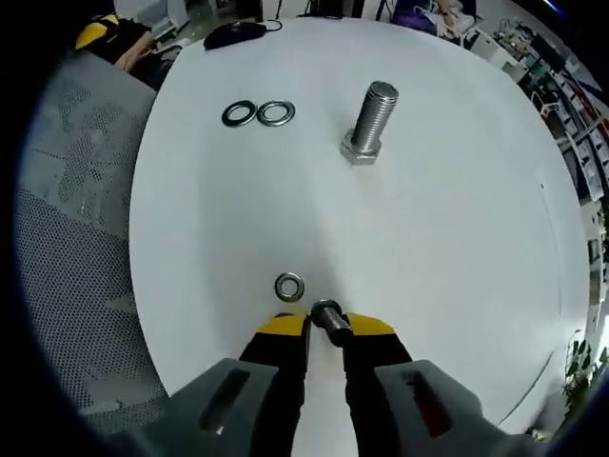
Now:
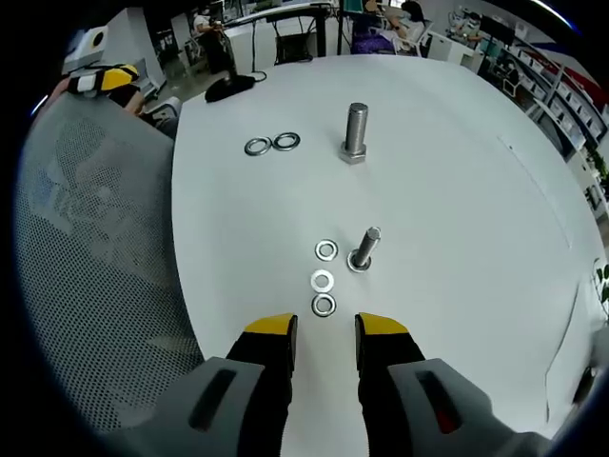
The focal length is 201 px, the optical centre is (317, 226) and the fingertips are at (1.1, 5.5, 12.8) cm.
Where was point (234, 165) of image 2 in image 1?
[208, 133]
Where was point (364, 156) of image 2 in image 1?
[375, 158]
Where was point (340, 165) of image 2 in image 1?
[339, 161]
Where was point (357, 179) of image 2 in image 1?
[358, 186]
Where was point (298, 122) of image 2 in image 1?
[301, 92]
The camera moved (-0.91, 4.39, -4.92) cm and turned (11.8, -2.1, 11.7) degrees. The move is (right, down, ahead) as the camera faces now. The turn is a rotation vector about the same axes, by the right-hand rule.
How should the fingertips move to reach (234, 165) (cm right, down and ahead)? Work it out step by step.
Match in image 1: (208, 133)
Lens distortion: too large to triangulate
Depth by eye ~ 22.3 cm
Right of the camera ~ -10.2 cm
Down from the camera ~ -7.5 cm
From the fingertips = (right, down, depth) - fingertips = (-10.2, -7.5, 22.3) - (1.1, 5.5, 12.8) = (-11.3, -13.0, 9.5) cm
Would the fingertips close on that exact spot? no
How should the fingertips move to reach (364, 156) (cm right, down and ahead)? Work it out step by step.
Match in image 1: (375, 158)
Lens distortion: small
Corrected for the turn = (375, 158) rotated by (-11.8, 2.1, -11.7) degrees = (369, 191)
Disparity in y = 191 - 156 = 35 px
Pixels from centre = 191 - 226 = -35 px
Depth = (focal length * move down - pixels from centre * move ahead) / disparity = (201 * 4.39 - (-35) * (-4.92)) / 35 = (882.39 - 172.2) / 35 = 710.19 / 35 = 20.3 cm
Right of the camera ~ 5.1 cm
Down from the camera ~ -7.5 cm
From the fingertips = (right, down, depth) - fingertips = (5.1, -7.5, 20.3) - (1.1, 5.5, 12.8) = (4.0, -13.0, 7.5) cm
Would the fingertips close on that exact spot? no
